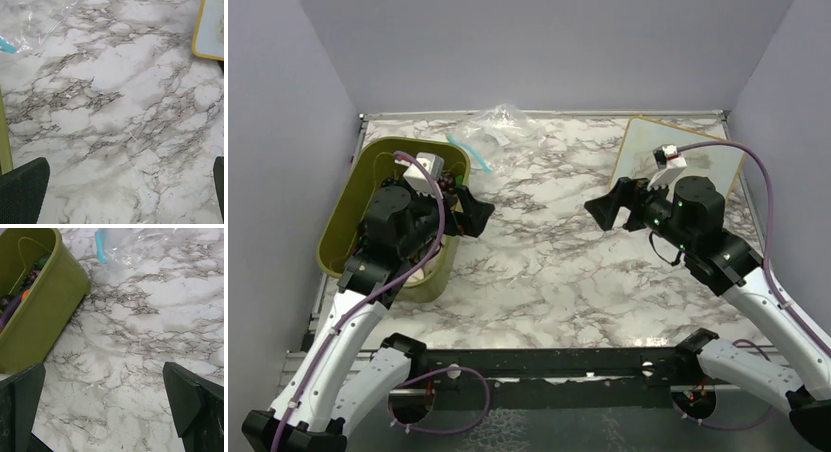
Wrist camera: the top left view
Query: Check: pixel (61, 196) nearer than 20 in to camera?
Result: yes
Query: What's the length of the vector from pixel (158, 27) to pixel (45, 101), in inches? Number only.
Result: 11.3
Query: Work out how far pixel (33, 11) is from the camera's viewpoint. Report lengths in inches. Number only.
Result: 20.3
